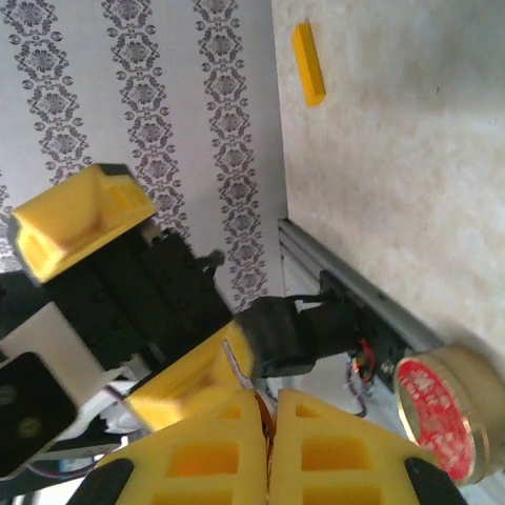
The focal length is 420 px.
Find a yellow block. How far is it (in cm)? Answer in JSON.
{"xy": [304, 42], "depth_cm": 47.9}
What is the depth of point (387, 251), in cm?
40.9
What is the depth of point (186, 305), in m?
0.208
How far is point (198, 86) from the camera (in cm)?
66.8
